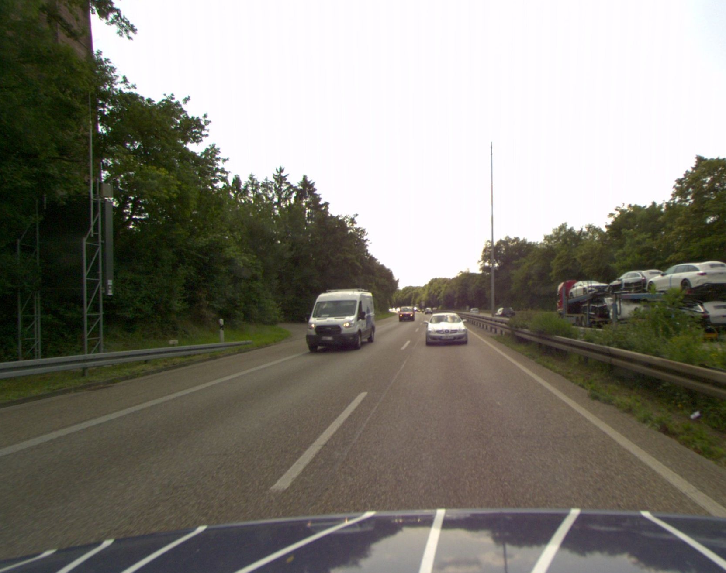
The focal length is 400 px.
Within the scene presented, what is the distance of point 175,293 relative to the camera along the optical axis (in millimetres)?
19471

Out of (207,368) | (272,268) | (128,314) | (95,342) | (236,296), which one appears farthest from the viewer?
(272,268)

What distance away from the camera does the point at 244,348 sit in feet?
59.6

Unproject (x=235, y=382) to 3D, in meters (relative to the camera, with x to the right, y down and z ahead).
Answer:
(-2.98, 2.41, 10.49)

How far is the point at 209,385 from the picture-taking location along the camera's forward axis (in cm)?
1041

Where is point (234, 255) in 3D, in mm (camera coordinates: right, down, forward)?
(-6693, -1618, 23966)

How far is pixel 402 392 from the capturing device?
25.6 feet

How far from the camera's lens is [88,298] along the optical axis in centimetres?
1332

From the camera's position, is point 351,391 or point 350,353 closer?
point 351,391

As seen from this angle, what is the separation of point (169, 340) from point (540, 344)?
1513 cm

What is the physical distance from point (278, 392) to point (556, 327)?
284 inches

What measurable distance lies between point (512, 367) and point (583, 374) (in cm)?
211

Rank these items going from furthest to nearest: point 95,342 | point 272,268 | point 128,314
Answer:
point 272,268 > point 128,314 > point 95,342

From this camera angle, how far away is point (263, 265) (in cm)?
2839

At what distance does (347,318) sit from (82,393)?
26.8 feet

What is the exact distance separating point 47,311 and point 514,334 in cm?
1559

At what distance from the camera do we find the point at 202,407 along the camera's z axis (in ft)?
25.8

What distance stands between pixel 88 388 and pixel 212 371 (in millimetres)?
2951

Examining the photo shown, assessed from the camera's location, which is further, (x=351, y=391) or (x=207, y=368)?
(x=207, y=368)

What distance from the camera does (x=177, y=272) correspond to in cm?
2162

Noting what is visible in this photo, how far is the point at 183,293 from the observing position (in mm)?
20650

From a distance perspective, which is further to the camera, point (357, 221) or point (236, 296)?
point (357, 221)

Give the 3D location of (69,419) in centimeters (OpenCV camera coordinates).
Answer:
(-483, 230, 779)
